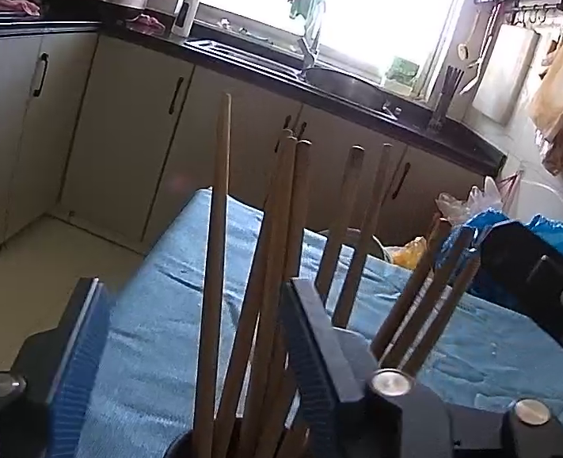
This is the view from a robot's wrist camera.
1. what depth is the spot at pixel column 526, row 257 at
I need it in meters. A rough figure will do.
0.14 m.
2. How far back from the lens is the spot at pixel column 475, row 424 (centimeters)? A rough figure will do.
8 cm.
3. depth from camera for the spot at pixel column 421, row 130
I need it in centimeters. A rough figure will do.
168 cm.
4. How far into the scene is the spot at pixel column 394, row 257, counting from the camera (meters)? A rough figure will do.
1.01 m.
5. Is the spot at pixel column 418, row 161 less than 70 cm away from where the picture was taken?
No.
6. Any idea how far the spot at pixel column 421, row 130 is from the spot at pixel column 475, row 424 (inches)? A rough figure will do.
67 in.
